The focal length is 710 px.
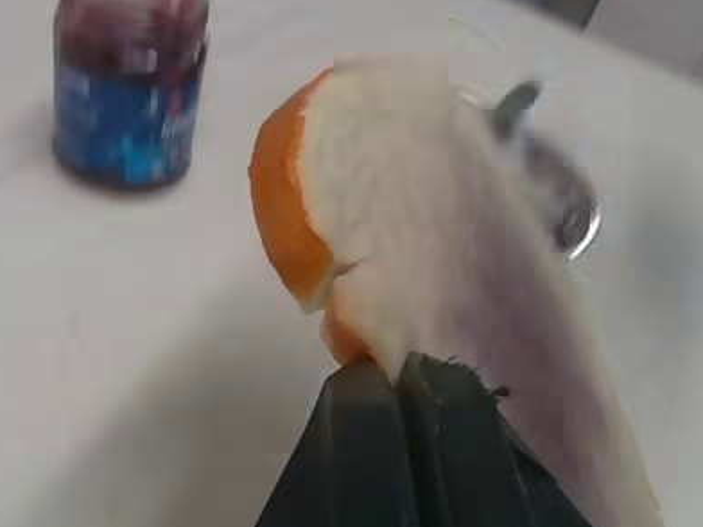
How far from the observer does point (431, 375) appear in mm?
82

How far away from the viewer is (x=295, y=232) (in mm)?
100

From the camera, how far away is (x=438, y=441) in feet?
0.230

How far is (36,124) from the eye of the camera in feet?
1.045

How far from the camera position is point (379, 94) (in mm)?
130

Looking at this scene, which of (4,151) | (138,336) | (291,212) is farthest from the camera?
(4,151)

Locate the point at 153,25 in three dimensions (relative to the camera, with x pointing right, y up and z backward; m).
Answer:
(-0.071, 0.084, -0.258)

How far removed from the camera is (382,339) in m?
0.092

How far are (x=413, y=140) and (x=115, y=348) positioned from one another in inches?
6.00

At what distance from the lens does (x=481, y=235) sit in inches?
5.17

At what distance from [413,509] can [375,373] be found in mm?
22

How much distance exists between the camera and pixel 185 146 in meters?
0.294

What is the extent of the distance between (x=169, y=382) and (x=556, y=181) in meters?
0.240

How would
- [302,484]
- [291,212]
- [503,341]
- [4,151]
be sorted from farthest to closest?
[4,151], [503,341], [291,212], [302,484]

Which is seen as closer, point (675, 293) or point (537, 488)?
point (537, 488)

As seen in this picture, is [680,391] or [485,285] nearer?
[485,285]

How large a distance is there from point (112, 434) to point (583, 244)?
0.259m

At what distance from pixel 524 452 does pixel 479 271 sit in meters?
0.055

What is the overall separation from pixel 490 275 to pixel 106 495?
0.132 m

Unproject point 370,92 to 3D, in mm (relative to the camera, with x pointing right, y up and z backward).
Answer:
(3, 30, -127)

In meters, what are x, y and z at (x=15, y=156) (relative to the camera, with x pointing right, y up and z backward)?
(-0.142, 0.045, -0.299)

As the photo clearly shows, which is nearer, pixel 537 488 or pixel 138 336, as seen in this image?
pixel 537 488

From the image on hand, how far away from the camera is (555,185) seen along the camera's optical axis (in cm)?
38.1
